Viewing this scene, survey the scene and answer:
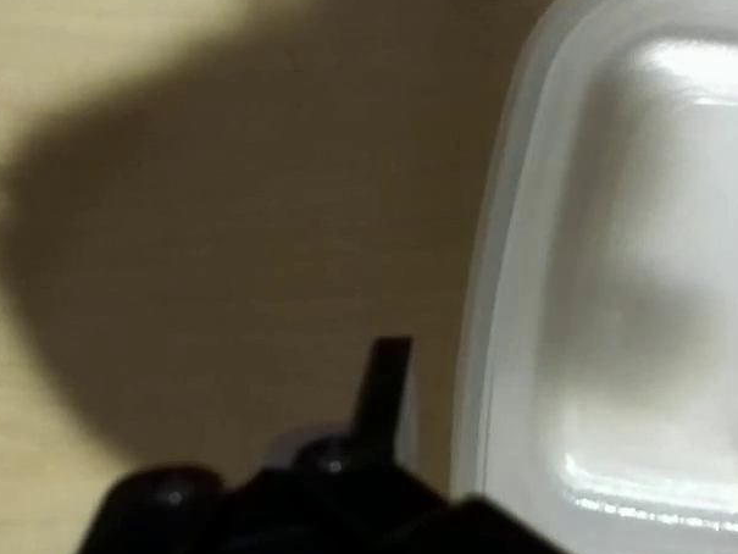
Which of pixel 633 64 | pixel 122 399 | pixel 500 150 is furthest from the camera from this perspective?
pixel 122 399

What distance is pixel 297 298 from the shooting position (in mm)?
351

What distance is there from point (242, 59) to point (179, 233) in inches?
2.78

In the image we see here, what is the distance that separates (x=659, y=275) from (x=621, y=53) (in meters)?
0.082

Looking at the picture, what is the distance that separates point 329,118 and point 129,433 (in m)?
0.154

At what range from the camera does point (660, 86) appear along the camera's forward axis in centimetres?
29.6

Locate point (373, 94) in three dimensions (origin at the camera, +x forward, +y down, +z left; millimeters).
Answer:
(325, -66, -2)

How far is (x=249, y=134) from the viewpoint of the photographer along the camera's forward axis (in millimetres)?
337

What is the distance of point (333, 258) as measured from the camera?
344mm

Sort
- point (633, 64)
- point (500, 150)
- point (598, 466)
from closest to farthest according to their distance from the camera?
point (633, 64) → point (500, 150) → point (598, 466)

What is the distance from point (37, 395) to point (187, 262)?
86 millimetres

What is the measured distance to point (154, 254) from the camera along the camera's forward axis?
0.357m

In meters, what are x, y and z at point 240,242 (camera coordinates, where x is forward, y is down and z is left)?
(0.349, -0.013, 0.048)

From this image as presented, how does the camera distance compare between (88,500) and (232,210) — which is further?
(88,500)

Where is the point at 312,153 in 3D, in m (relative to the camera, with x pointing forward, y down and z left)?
(0.335, -0.046, 0.020)

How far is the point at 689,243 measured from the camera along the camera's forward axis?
0.313 metres

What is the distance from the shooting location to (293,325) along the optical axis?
35.4 centimetres

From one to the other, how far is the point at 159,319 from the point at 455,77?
0.489 feet

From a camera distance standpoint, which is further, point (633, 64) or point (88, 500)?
point (88, 500)

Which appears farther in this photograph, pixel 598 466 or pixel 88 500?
pixel 88 500

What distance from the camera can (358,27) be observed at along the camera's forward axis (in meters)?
0.320

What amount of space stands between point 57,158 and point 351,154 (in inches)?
4.38

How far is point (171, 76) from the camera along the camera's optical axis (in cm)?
33.7
